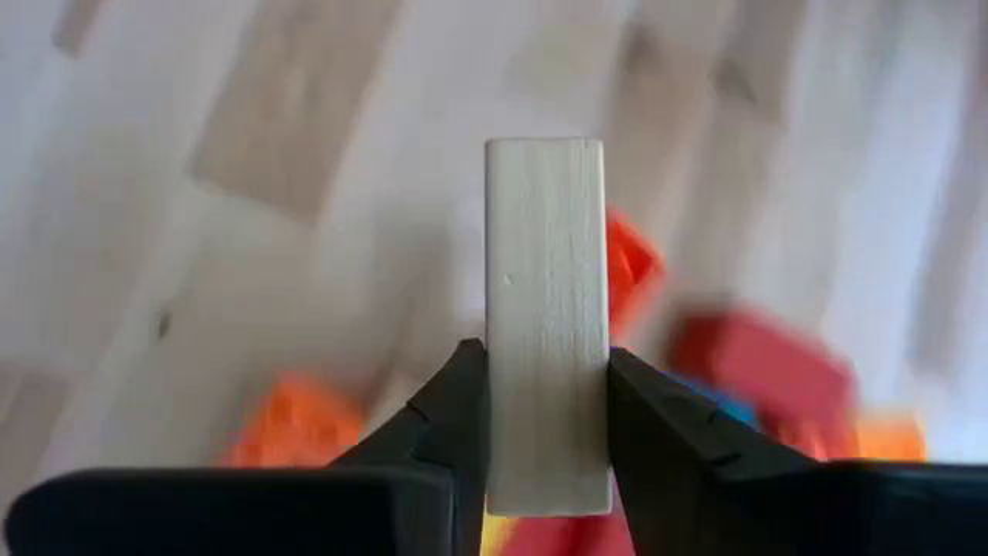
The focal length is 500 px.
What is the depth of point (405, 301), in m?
0.183
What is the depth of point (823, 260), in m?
0.224
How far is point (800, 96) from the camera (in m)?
0.226
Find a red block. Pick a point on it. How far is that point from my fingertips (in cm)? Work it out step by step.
Where the fingertips would meet: pixel (548, 367), depth ~ 10.9 cm
Red block: pixel (735, 349), depth ~ 17.9 cm
Ahead = object depth - fingertip depth = 17.9 - 10.9 = 7.0 cm
Right of the fingertips ~ 7.4 cm
Down from the fingertips ~ 0.6 cm
Distance = sqrt(ahead**2 + right**2 + down**2) = sqrt(7.0**2 + 7.4**2 + 0.6**2) = 10.2 cm
